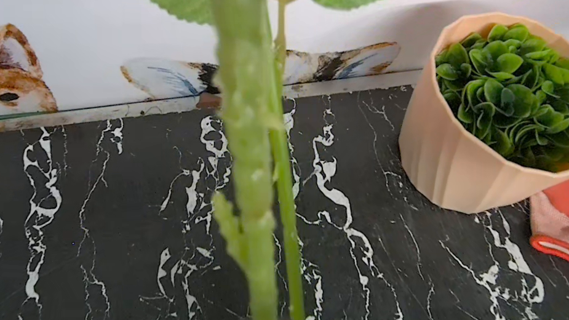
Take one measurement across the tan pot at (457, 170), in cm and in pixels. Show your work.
Real span ≈ 13.6 cm
Edges: (460, 18), (534, 193)
Span in the image = √((534 − 460)² + (193 − 18)²) = 190 px
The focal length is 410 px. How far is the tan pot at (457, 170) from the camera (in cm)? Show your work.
Distance from the camera = focal length × real span / span in the image = 410 × 13.6 / 190 = 29.3 cm
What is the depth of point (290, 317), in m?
0.317
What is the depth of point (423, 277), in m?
0.348
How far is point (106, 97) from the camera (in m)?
0.408
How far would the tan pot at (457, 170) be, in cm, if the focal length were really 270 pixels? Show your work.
Distance from the camera = focal length × real span / span in the image = 270 × 13.6 / 190 = 19.3 cm
